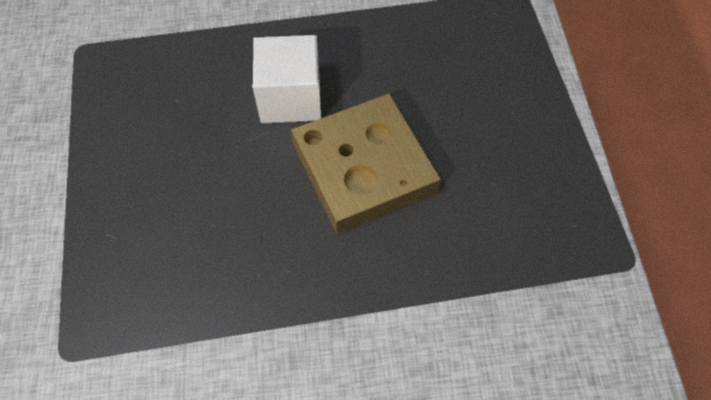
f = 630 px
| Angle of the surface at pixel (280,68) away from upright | 90 deg |
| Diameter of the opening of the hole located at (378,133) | 1.9cm |
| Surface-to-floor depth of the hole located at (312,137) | 1.2cm |
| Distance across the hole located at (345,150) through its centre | 1.1cm |
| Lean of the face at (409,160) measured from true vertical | 90 deg |
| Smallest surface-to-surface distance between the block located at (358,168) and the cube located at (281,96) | 1.1cm |
